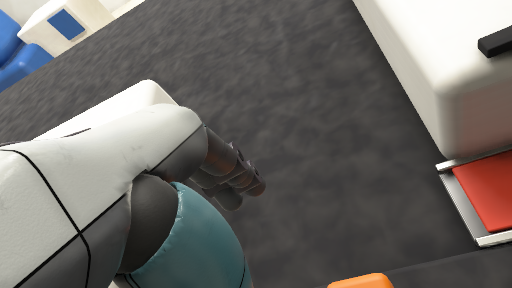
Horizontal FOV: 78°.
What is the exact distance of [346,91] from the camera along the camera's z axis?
0.598m

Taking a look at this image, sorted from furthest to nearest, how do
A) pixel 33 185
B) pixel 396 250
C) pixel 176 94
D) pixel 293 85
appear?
1. pixel 176 94
2. pixel 293 85
3. pixel 396 250
4. pixel 33 185

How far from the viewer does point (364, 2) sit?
0.558 meters

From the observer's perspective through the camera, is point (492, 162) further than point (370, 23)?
No

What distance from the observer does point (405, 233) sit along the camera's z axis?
0.412m

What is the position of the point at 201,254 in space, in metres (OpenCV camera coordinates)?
(-0.016, 0.033, 0.095)

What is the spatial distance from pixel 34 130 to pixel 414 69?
139.4 centimetres

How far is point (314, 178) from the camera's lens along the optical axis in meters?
0.524

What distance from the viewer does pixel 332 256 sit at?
1.442ft

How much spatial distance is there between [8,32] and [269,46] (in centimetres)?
447.6

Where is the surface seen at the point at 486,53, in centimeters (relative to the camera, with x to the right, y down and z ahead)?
(21.7, -8.5, 30.0)

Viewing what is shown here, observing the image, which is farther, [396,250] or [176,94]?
[176,94]

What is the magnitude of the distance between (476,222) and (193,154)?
0.371m

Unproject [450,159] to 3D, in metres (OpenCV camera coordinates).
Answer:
(0.254, 0.020, 0.416)

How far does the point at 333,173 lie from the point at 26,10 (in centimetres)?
614.1

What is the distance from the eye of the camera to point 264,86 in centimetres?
72.5

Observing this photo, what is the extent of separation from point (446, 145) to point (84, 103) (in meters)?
1.184

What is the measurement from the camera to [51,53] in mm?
4047

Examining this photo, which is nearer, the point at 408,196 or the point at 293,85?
the point at 408,196

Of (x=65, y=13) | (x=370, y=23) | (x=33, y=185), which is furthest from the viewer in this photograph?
(x=65, y=13)

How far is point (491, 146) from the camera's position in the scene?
38.3cm

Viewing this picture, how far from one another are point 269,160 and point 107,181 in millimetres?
513

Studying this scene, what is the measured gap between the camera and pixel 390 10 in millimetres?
421
